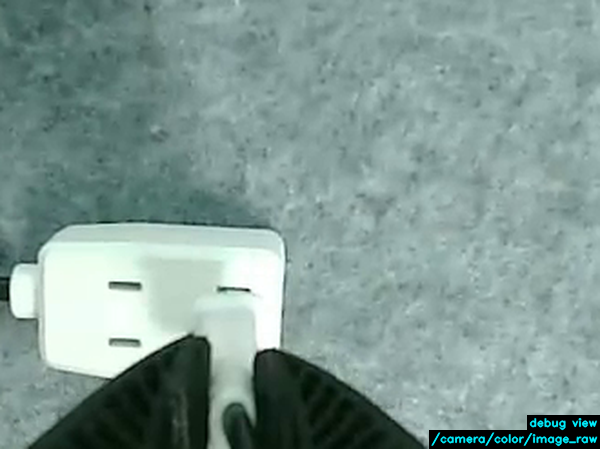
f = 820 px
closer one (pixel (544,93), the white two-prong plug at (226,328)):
The white two-prong plug at (226,328).
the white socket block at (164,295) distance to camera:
15.2 cm.
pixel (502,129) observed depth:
17.3 cm.
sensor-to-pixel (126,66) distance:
17.0 cm.
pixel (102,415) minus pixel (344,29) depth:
-6.0 cm.
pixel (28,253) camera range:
18.1 cm.
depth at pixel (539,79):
17.0 cm.
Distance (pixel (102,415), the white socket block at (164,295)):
4.5 cm.
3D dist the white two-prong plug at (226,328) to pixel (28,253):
6.3 cm.
